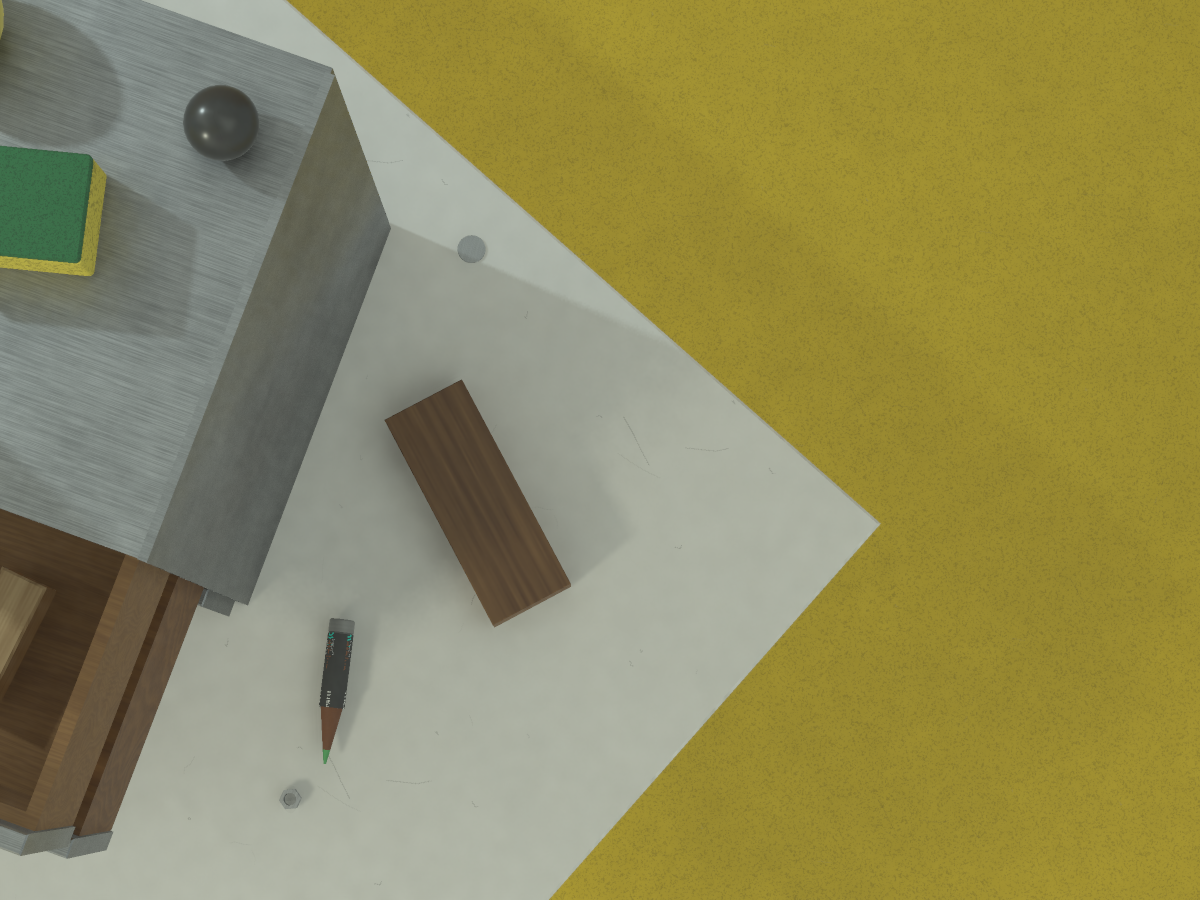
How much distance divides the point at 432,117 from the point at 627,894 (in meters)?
0.862

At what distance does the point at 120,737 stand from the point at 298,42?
535 mm

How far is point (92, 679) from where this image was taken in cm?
124.1

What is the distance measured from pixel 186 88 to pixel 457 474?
40.2 cm

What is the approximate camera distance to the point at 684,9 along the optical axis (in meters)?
2.565

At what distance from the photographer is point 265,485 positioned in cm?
149.2

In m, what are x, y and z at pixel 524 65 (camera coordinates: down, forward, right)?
(-0.422, 2.556, -0.083)

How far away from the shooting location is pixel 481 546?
5.135ft

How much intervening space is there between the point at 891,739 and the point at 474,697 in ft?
3.202

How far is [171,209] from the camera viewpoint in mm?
1245

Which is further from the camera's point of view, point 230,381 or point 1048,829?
point 1048,829

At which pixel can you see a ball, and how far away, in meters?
(221, 122), 1.211 meters

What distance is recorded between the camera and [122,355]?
1.235 m

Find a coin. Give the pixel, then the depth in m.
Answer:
(471, 249), 1.621 m

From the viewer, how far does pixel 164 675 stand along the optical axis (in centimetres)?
143.7

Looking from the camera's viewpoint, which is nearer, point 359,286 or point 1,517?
point 1,517

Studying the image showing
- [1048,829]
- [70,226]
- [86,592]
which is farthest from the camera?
[1048,829]

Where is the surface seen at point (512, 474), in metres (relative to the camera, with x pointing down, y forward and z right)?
(0.017, 1.572, -0.059)

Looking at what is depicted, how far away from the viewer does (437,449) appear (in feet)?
5.162
